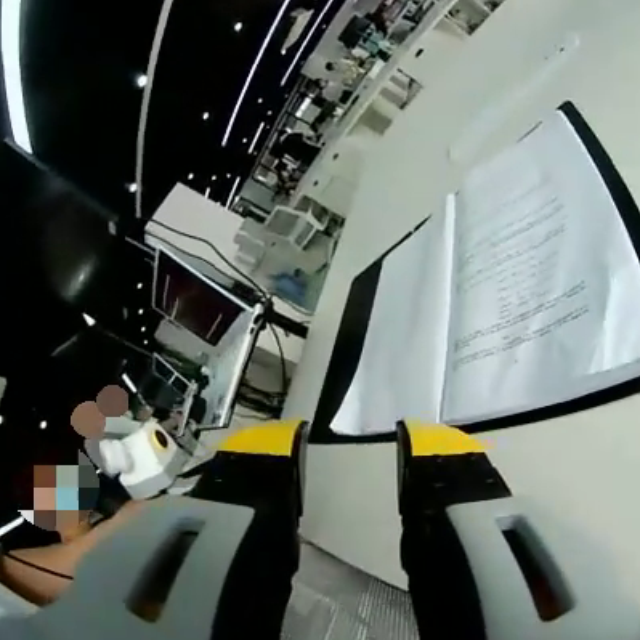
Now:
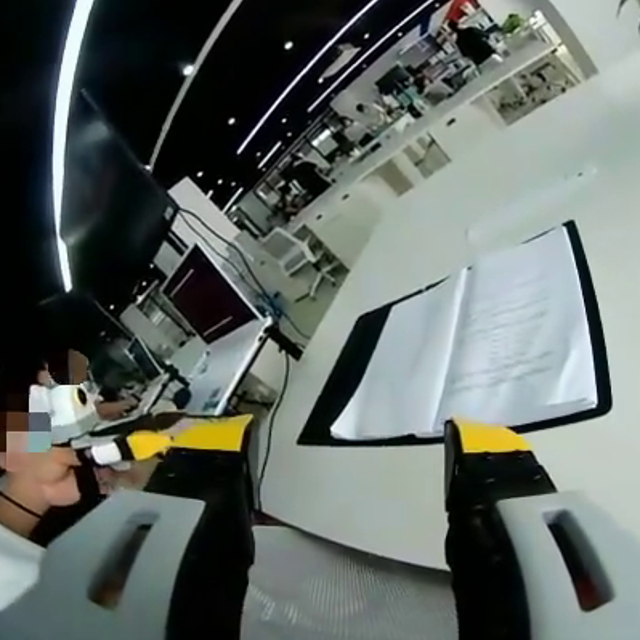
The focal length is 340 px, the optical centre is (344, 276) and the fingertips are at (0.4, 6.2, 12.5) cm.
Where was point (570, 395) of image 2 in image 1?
[623, 352]
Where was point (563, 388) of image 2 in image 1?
[611, 343]
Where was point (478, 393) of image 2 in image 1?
[490, 362]
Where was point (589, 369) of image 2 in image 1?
out of view
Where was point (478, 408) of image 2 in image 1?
[492, 385]
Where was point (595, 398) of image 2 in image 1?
out of view
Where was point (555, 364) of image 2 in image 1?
[593, 305]
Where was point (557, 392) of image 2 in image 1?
[603, 350]
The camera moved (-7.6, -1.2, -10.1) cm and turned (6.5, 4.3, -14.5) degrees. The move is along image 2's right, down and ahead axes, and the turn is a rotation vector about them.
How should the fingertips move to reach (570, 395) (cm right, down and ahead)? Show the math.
Match in image 1: (623, 352)
Lens distortion: large, but it has little effect on this depth
Without the rotation = (623, 352) rotated by (-6.5, -4.3, 14.5) degrees = (562, 453)
Parallax in y = 453 - 395 = 58 px
Pixels from centre = 453 - 276 = 177 px
Depth = (focal length * move down - pixels from centre * move ahead) / parallax = (340 * (-1.2) - 177 * (-10.1)) / 58 = (-408 - (-1787.7)) / 58 = 1379.7 / 58 = 23.8 cm
Right of the camera ≈ 19.9 cm
Down from the camera ≈ 10.5 cm
Offset = (right, down, depth) - fingertips = (19.9, 10.5, 23.8) - (0.4, 6.2, 12.5) = (19.5, 4.3, 11.3) cm
Between the fingers? no
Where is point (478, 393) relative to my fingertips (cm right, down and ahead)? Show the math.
Match in image 1: (490, 362)
Lens distortion: too large to triangulate
Depth ≈ 33.8 cm
Right of the camera ≈ 14.8 cm
Down from the camera ≈ 12.9 cm
Offset = (right, down, depth) - fingertips = (14.8, 12.9, 33.8) - (0.4, 6.2, 12.5) = (14.4, 6.7, 21.3) cm
Between the fingers? no
